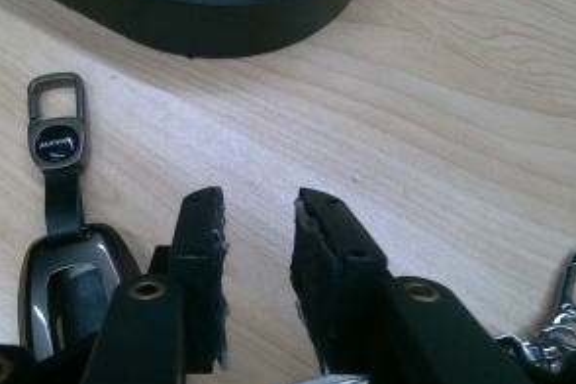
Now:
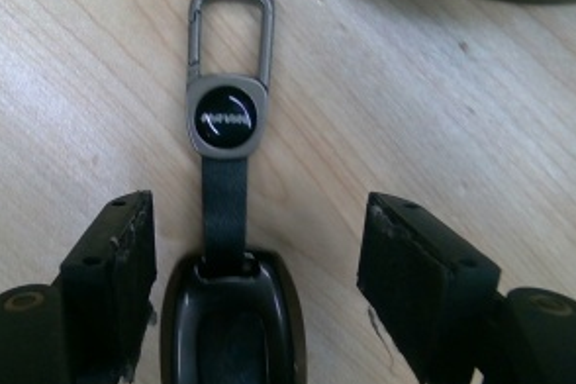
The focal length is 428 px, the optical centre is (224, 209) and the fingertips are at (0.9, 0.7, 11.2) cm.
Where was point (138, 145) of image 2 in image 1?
[1, 185]
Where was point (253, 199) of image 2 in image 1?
[90, 202]
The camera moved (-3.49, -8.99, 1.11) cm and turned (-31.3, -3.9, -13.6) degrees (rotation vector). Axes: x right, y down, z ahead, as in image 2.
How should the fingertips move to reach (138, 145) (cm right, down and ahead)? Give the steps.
Same point in image 1: (1, 185)
Lens distortion: small
Corrected for the turn = (1, 185) rotated by (31.3, 3.9, 13.6) degrees = (33, -143)
Parallax in y = -143 - 145 = -288 px
Pixels from centre = -143 - 209 = -352 px
Depth = (focal length × move down - pixels from centre × move ahead) / parallax = (428 × (-8.99) - (-352) × 1.11) / (-288) = (-3847.72 - (-390.72)) / (-288) = -3457 / (-288) = 12.0 cm
Right of the camera = (x - centre x) × depth / focal length = (138 - 224) × 12.0 / 428 = -2.4 cm
Down from the camera = (y - centre y) × depth / focal length = (145 - 209) × 12.0 / 428 = -1.8 cm
From the fingertips = (right, down, depth) - fingertips = (-2.4, -1.8, 12.0) - (0.9, 0.7, 11.2) = (-3.3, -2.5, 0.8) cm
Between the fingers? no
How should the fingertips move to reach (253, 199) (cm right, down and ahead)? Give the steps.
Same point in image 1: (90, 202)
Lens distortion: small
Corrected for the turn = (90, 202) rotated by (31.3, 3.9, 13.6) degrees = (136, -93)
Parallax in y = -93 - 199 = -292 px
Pixels from centre = -93 - 209 = -302 px
Depth = (focal length × move down - pixels from centre × move ahead) / parallax = (428 × (-8.99) - (-302) × 1.11) / (-292) = (-3847.72 - (-335.22)) / (-292) = -3512.5 / (-292) = 12.0 cm
Right of the camera = (x - centre x) × depth / focal length = (253 - 224) × 12.0 / 428 = 0.8 cm
Down from the camera = (y - centre y) × depth / focal length = (199 - 209) × 12.0 / 428 = -0.3 cm
From the fingertips = (right, down, depth) - fingertips = (0.8, -0.3, 12.0) - (0.9, 0.7, 11.2) = (-0.1, -1.0, 0.8) cm
Between the fingers? maybe
